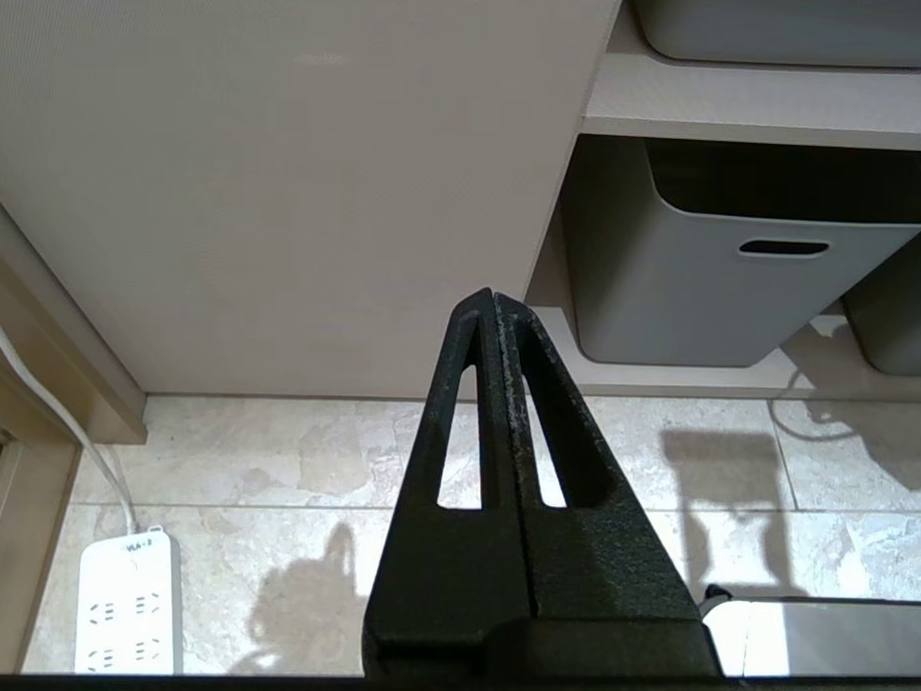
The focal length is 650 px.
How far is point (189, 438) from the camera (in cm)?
79.1
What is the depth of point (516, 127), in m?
0.426
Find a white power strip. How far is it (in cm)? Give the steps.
Position in the image: (128, 589)
Endpoints: (78, 600), (176, 600)
Apparent size = 176 - 78 = 98 px
Physical size: about 10.3 cm
Distance = focal length * physical size / apparent size = 650 * 10.3 / 98 = 68.3 cm
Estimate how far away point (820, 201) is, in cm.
70.0
